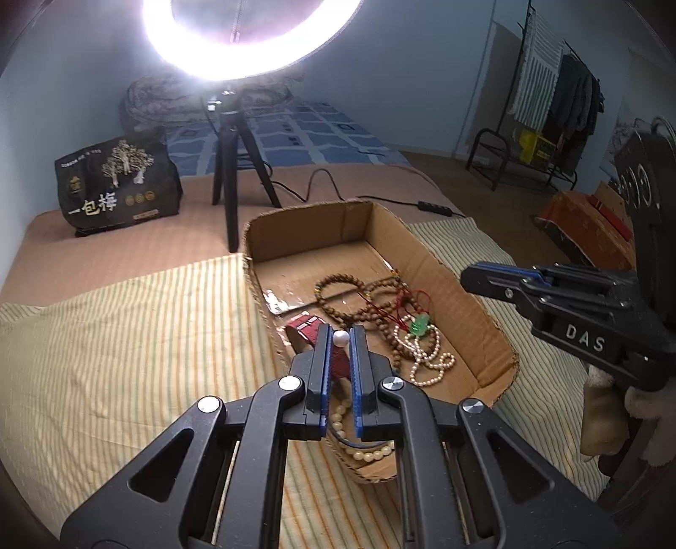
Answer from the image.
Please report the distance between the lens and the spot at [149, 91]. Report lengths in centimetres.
62.3 cm.
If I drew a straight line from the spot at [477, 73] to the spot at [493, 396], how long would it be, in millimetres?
2210 mm.
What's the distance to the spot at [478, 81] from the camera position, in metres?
1.426 m.
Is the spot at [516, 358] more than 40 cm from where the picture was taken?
No.
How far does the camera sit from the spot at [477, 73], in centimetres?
137.5 cm.
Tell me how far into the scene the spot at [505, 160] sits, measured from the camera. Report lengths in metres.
1.367 m.
